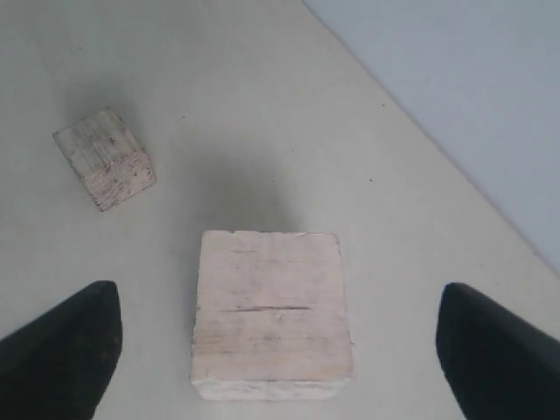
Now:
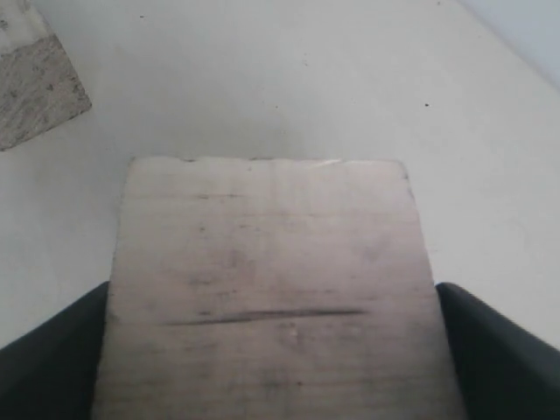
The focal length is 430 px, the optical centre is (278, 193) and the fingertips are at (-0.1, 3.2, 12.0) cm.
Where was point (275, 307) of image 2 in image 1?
[270, 305]
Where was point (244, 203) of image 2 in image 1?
[257, 255]
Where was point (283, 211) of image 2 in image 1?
[276, 259]
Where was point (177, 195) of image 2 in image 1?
[226, 250]
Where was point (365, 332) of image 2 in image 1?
[310, 318]
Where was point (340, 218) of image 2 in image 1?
[303, 263]
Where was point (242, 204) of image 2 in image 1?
[256, 255]
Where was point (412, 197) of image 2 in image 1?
[339, 253]
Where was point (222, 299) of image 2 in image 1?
[247, 300]
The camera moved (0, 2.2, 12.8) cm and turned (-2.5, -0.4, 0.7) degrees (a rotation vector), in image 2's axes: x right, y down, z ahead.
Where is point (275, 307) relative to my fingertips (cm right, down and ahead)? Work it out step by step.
Match in image 1: (270, 305)
Lens distortion: small
Without the rotation = (270, 305) rotated by (2.5, 0.4, -0.7) degrees = (274, 285)
Shift in y = 285 - 307 = -22 px
Pixels from centre = 285 - 193 = 92 px
Depth = (focal length · move down - pixels from centre · move ahead) / shift = (430 · 2.2 - 92 · 12.8) / (-22) = (946 - 1177.6) / (-22) = -231.6 / (-22) = 10.5 cm
Right of the camera = (x - centre x) · depth / focal length = (275 - 278) · 10.5 / 430 = -0.1 cm
Down from the camera = (y - centre y) · depth / focal length = (307 - 193) · 10.5 / 430 = 2.8 cm
From the fingertips = (right, down, depth) - fingertips = (-0.1, 2.8, 10.5) - (-0.1, 3.2, 12.0) = (0.0, -0.4, -1.5) cm
Would the fingertips close on that exact spot? yes
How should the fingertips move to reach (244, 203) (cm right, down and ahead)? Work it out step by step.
Match in image 1: (257, 255)
Lens distortion: small
Without the rotation = (257, 255) rotated by (2.5, 0.4, -0.7) degrees = (261, 236)
Shift in y = 236 - 203 = 33 px
Pixels from centre = 236 - 193 = 43 px
Depth = (focal length · move down - pixels from centre · move ahead) / shift = (430 · 2.2 - 43 · 12.8) / 33 = (946 - 550.4) / 33 = 395.6 / 33 = 12.0 cm
Right of the camera = (x - centre x) · depth / focal length = (244 - 278) · 12.0 / 430 = -0.9 cm
Down from the camera = (y - centre y) · depth / focal length = (203 - 193) · 12.0 / 430 = 0.3 cm
From the fingertips = (right, down, depth) - fingertips = (-0.9, 0.3, 12.0) - (-0.1, 3.2, 12.0) = (-0.8, -2.9, 0.0) cm
Would the fingertips close on that exact spot? no
